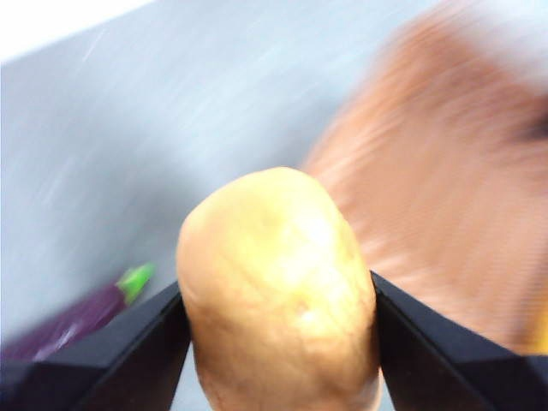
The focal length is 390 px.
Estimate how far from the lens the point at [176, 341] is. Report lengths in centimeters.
11.0 cm
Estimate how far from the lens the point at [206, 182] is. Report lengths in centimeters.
47.4 cm
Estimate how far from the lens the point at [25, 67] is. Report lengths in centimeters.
52.8 cm
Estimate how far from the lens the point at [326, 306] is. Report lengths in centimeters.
9.0 cm
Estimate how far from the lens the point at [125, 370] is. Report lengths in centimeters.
8.2 cm
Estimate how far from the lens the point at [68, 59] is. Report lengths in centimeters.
54.1 cm
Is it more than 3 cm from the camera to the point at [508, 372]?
Yes
